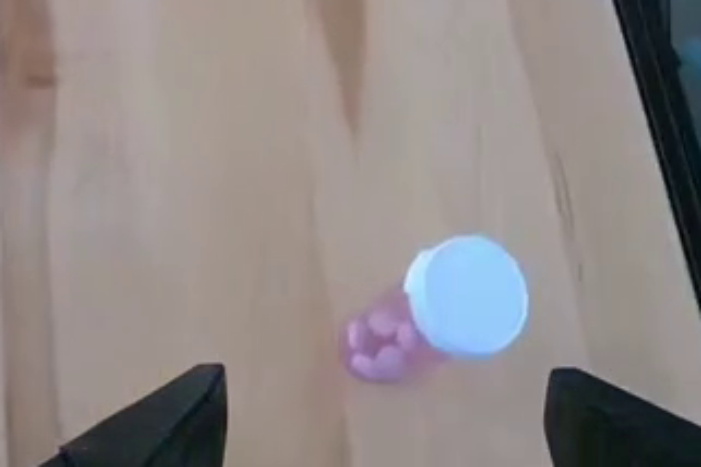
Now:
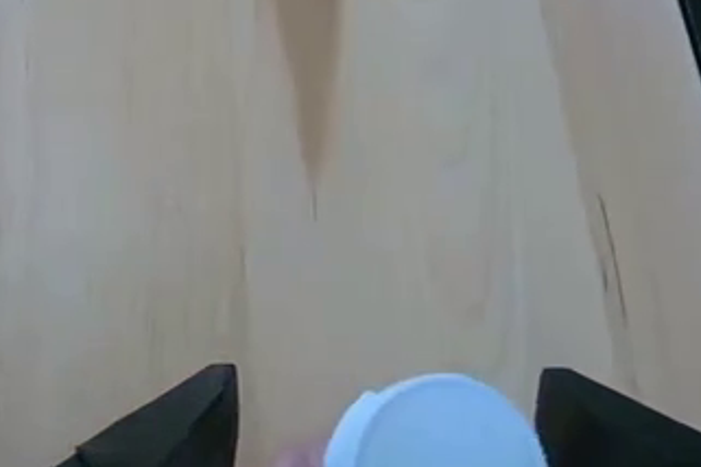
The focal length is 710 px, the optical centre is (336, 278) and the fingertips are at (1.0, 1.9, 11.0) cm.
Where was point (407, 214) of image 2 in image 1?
[420, 161]
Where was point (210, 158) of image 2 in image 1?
[282, 121]
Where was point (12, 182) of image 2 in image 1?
[155, 139]
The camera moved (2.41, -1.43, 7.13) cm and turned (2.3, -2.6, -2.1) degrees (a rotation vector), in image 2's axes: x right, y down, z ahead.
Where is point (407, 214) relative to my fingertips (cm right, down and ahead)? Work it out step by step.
Same point in image 1: (420, 161)
Lens distortion: small
Without the rotation = (420, 161) rotated by (-2.3, 2.6, 2.1) degrees = (456, 193)
Shift in x = 456 - 407 = 49 px
Pixels from centre = 456 - 336 = 120 px
Depth = (focal length * move right - pixels from centre * move ahead) / shift = (710 * 2.41 - 120 * 7.13) / 49 = (1711.1 - 855.6) / 49 = 855.5 / 49 = 17.5 cm
Right of the camera = (x - centre x) * depth / focal length = (407 - 336) * 17.5 / 710 = 1.8 cm
Down from the camera = (y - centre y) * depth / focal length = (214 - 278) * 17.5 / 710 = -1.6 cm
From the fingertips = (right, down, depth) - fingertips = (1.8, -1.6, 17.5) - (1.0, 1.9, 11.0) = (0.8, -3.5, 6.5) cm
Is that point where the fingertips would close? no
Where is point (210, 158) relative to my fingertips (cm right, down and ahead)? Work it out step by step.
Same point in image 1: (282, 121)
Lens distortion: small
Without the rotation = (282, 121) rotated by (-2.3, 2.6, 2.1) degrees = (320, 150)
Shift in x = 320 - 210 = 110 px
Pixels from centre = 320 - 336 = -16 px
Depth = (focal length * move right - pixels from centre * move ahead) / shift = (710 * 2.41 - (-16) * 7.13) / 110 = (1711.1 - (-114.08)) / 110 = 1825.18 / 110 = 16.6 cm
Right of the camera = (x - centre x) * depth / focal length = (210 - 336) * 16.6 / 710 = -2.9 cm
Down from the camera = (y - centre y) * depth / focal length = (158 - 278) * 16.6 / 710 = -2.8 cm
From the fingertips = (right, down, depth) - fingertips = (-2.9, -2.8, 16.6) - (1.0, 1.9, 11.0) = (-3.9, -4.7, 5.6) cm
Is that point where the fingertips would close? no
